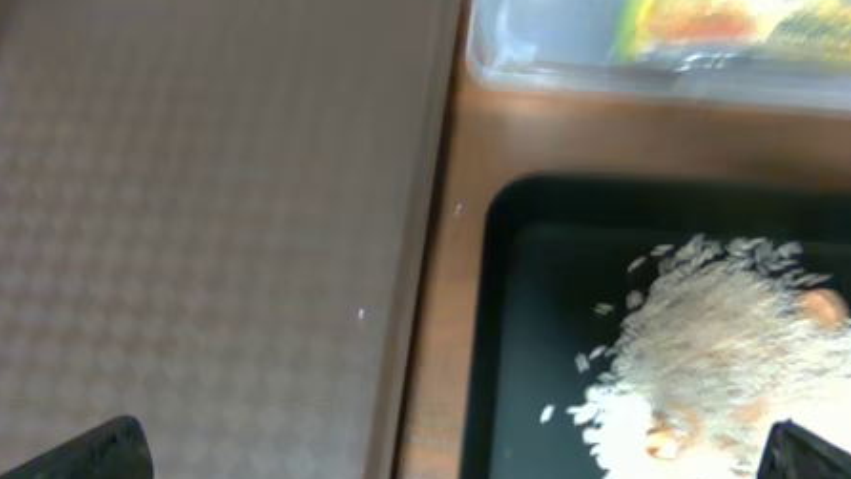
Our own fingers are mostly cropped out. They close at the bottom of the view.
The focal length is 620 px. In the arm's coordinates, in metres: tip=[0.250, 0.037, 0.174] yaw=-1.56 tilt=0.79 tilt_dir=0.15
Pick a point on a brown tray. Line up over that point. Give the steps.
Brown tray: pixel (144, 262)
Going straight down, the gripper lands at: (503, 477)
Error right in the image: about -0.181 m
Error up in the image: about 0.102 m
Image right, in the arm's axes = (cos(yaw), sin(yaw)) = (cos(-1.56), sin(-1.56)) = (0.011, -1.000)
Image up, in the arm's axes = (-sin(yaw), cos(yaw)) = (1.000, 0.011)
Move = error right * image right + error up * image up = -0.181 * (0.011, -1.000) + 0.102 * (1.000, 0.011) = (0.100, 0.182) m
New position = tip + move = (0.250, 0.037) + (0.100, 0.182) = (0.350, 0.219) m
Length of the move = sqrt(0.100^2 + 0.182^2) = 0.208 m
Lined up before the move (within 0.02 m)? 0.208 >= 0.02, so no
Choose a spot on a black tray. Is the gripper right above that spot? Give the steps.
Black tray: pixel (573, 226)
Going straight down, the gripper lands at: (503, 477)
Error right in the image: about 0.036 m
Error up in the image: about 0.113 m
Image right, in the arm's axes = (cos(yaw), sin(yaw)) = (cos(-1.56), sin(-1.56)) = (0.011, -1.000)
Image up, in the arm's axes = (-sin(yaw), cos(yaw)) = (1.000, 0.011)
Move = error right * image right + error up * image up = 0.036 * (0.011, -1.000) + 0.113 * (1.000, 0.011) = (0.113, -0.035) m
New position = tip + move = (0.250, 0.037) + (0.113, -0.035) = (0.363, 0.002) m
Length of the move = sqrt(0.113^2 + (-0.035)^2) = 0.118 m
Lined up (within 0.02 m)? 0.118 >= 0.02, so no
